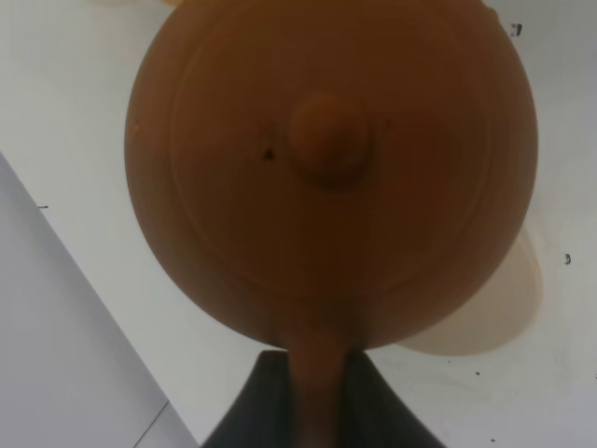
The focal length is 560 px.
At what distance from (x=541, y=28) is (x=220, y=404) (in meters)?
0.334

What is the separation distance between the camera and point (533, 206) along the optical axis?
0.240 m

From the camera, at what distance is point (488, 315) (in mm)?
272

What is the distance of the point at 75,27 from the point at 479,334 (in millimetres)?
251

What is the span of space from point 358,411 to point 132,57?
9.24 inches

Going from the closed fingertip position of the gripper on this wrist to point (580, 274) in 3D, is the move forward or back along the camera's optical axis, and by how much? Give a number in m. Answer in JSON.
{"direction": "forward", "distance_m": 0.119}

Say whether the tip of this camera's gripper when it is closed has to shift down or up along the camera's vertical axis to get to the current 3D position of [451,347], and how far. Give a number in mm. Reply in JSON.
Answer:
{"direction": "down", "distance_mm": 32}

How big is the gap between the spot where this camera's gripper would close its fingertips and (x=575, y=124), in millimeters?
157

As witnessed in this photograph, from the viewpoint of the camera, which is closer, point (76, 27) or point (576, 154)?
point (576, 154)

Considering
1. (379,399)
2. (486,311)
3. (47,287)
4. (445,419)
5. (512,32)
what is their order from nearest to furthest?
(379,399), (512,32), (486,311), (445,419), (47,287)

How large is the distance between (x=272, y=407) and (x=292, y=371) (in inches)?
0.53

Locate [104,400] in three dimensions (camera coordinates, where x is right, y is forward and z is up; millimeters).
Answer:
(-152, 435, -132)

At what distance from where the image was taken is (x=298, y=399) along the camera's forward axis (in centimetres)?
10.4

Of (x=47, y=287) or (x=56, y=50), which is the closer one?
(x=56, y=50)

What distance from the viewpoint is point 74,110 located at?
310 millimetres

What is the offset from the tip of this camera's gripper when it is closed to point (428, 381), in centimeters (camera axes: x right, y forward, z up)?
(6.7, 19.6, -5.6)

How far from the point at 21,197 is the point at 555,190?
31.6 cm

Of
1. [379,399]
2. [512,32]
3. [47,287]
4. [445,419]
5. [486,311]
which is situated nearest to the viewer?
[379,399]

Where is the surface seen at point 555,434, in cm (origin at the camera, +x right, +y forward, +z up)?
(13.4, 30.4, -11.0)

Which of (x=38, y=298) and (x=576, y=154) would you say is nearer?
(x=576, y=154)

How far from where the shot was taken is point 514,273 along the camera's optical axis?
25.2 cm

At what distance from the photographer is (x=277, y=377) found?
105 millimetres

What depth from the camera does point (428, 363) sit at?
0.311m

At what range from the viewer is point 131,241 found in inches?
13.93

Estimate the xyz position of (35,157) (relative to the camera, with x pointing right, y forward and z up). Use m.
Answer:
(-0.160, 0.341, 0.042)

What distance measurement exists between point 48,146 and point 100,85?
65mm

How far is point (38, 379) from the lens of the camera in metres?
0.401
